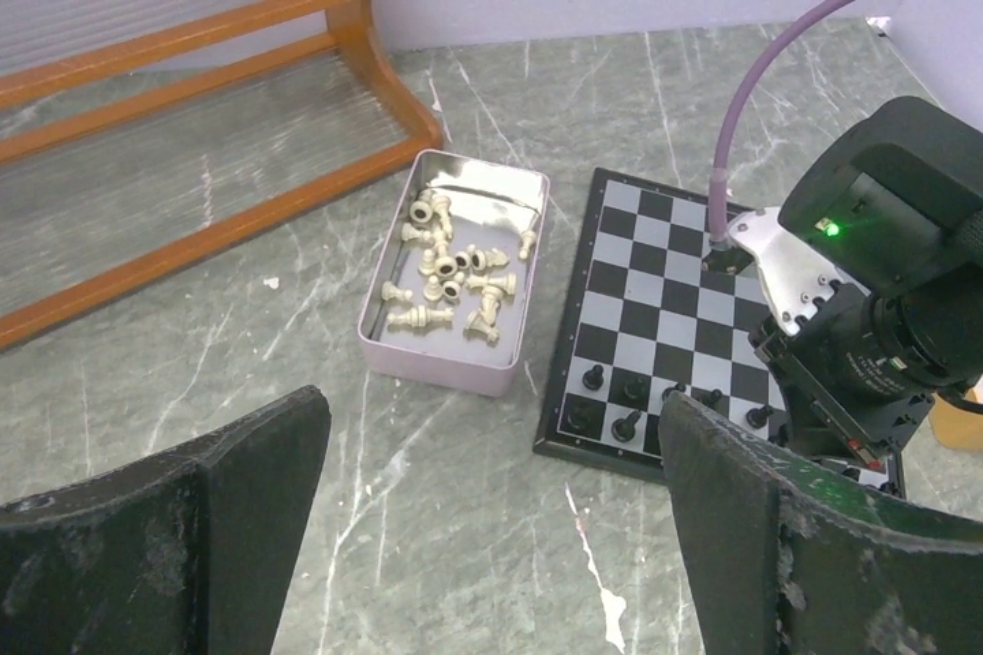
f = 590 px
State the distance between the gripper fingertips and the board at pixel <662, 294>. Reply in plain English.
Measured at the fingertips, my distance to the board at pixel <662, 294> is 376 mm.
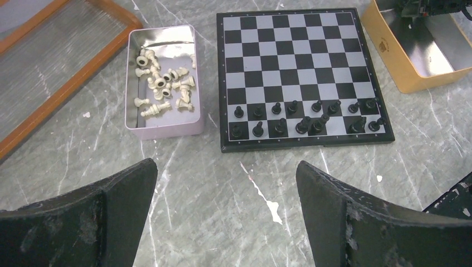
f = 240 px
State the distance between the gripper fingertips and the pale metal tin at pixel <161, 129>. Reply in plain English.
Measured at the fingertips, my distance to the pale metal tin at pixel <161, 129> is 245 mm.
